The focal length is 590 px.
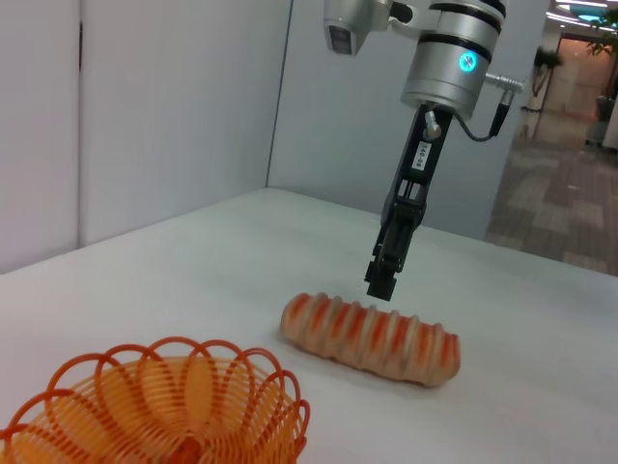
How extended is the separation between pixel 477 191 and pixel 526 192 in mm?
2676

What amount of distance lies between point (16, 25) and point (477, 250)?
0.584 meters

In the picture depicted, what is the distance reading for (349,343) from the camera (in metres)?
0.444

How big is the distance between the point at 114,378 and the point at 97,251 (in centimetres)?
29.0

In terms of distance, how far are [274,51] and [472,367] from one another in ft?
1.830

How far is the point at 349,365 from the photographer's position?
0.454 m

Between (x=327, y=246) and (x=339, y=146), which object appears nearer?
(x=327, y=246)

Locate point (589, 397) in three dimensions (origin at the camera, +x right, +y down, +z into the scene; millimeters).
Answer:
(224, 128, 464)

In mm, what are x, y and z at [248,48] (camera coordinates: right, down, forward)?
(-72, -248, 787)

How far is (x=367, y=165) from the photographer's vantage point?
0.902m

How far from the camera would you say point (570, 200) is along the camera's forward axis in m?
3.315

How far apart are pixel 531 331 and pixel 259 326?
264 mm

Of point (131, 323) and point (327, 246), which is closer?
point (131, 323)

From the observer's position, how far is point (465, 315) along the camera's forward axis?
1.898 ft

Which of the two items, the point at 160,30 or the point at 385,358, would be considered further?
the point at 160,30

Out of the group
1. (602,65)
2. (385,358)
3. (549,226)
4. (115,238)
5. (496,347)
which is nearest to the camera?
(385,358)

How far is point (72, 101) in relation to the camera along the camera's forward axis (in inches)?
21.46

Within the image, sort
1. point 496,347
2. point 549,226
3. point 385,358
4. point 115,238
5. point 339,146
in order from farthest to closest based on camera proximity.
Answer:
point 549,226
point 339,146
point 115,238
point 496,347
point 385,358

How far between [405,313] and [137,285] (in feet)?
0.822

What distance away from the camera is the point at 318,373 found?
0.440 metres

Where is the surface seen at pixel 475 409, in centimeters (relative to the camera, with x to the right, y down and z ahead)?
(12.4, 12.6, 42.7)

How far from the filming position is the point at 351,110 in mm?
885

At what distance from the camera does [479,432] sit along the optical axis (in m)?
0.400
